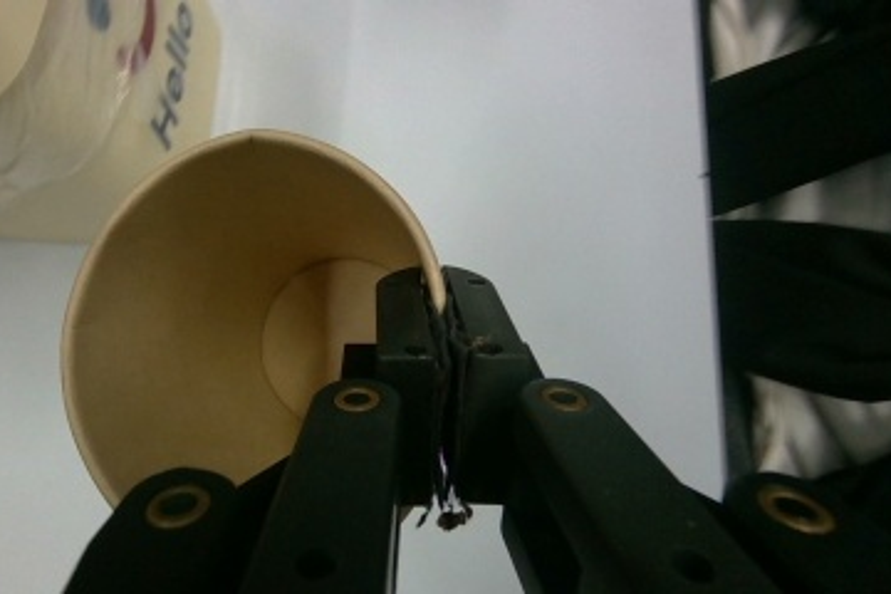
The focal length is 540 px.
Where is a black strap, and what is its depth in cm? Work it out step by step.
Pixel: (805, 308)
Opposite edges: (809, 223), (809, 389)
Apparent size = 389 − 223 = 166 px
Real size ≈ 7.7 cm
Depth = focal length × real size / apparent size = 540 × 7.7 / 166 = 25.0 cm
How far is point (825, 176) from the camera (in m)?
0.246
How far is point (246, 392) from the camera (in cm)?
17.5
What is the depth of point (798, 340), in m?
0.245
